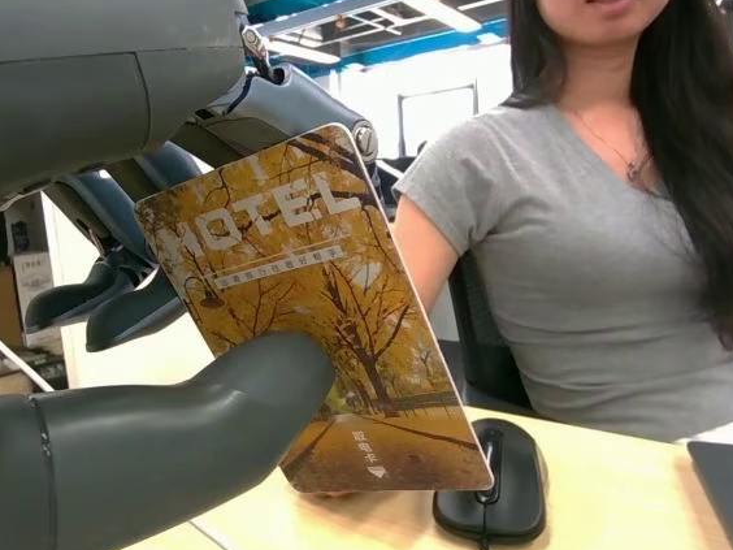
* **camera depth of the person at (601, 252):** 61.9 cm
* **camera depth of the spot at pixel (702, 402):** 65.5 cm
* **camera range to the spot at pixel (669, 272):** 61.7 cm
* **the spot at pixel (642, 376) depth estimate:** 65.9 cm
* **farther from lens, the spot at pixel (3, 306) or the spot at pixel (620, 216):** the spot at pixel (3, 306)
